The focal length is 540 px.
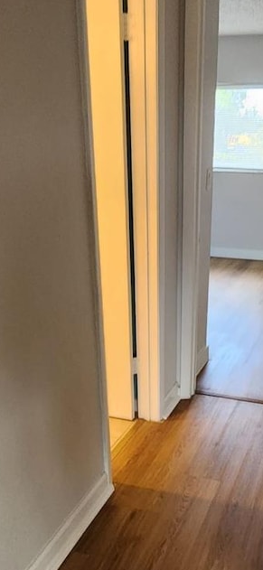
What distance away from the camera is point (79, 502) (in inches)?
76.4

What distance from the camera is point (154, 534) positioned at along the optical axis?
75.2 inches

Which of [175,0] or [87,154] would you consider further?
[175,0]

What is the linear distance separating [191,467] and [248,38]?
525cm

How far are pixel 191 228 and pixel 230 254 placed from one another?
4.08 metres

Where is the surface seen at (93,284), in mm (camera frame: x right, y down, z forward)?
(-130, 11, 1954)

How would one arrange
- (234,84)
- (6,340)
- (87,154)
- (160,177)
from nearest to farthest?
(6,340)
(87,154)
(160,177)
(234,84)

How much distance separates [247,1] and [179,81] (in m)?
2.31

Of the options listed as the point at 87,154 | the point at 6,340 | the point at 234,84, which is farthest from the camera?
the point at 234,84

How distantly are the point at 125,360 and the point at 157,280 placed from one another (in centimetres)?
45

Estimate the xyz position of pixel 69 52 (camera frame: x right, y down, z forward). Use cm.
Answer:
(-17, -64, 173)

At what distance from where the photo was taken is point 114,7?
7.72ft

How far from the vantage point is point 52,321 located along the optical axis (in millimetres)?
1698

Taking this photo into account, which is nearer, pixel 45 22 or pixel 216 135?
pixel 45 22

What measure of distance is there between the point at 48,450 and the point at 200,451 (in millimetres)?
997

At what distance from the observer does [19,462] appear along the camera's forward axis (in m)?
1.56

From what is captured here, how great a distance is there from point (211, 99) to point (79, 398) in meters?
1.78

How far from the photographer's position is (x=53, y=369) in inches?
67.6

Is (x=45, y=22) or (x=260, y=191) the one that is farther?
(x=260, y=191)

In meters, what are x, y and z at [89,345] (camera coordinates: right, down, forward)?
(-0.15, 0.23, 1.96)

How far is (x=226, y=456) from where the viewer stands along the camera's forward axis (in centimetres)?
241

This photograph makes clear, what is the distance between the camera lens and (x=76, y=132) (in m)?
1.79

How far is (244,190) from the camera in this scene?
6549mm
